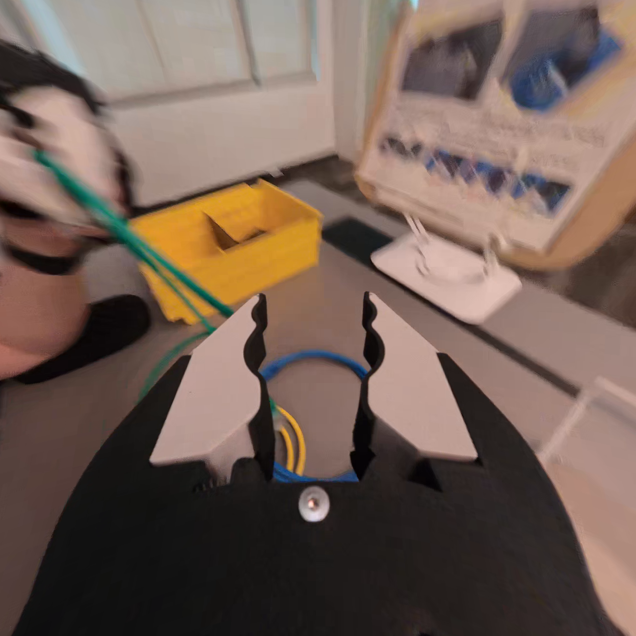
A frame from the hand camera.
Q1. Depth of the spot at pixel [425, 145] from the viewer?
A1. Approx. 35.9 cm.

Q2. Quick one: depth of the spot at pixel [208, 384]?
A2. Approx. 8.2 cm.

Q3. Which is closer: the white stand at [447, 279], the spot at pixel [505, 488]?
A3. The spot at pixel [505, 488].

